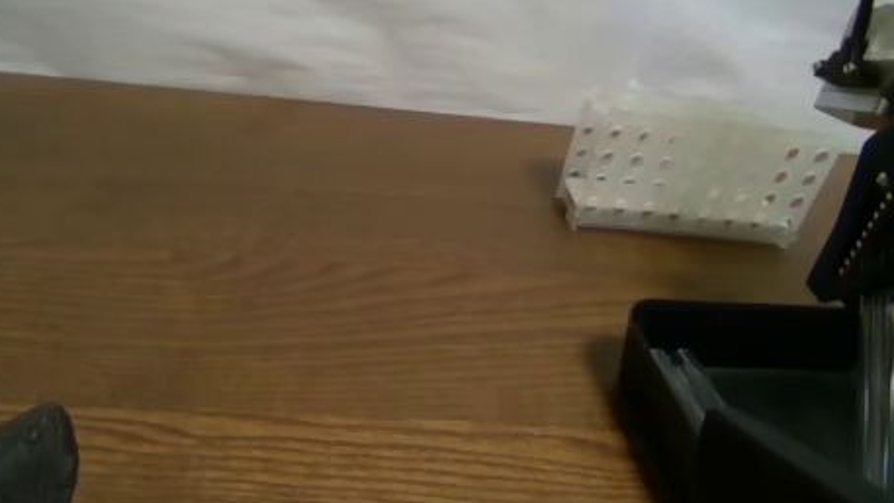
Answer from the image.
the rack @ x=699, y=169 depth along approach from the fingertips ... 14.4 inches.
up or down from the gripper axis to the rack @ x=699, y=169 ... Down.
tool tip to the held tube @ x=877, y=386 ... 12.0 inches.
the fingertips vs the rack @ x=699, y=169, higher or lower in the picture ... Lower.
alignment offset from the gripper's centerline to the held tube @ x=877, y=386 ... 8.9 inches right; 5.0 inches down.
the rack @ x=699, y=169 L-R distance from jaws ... 8.8 inches right.
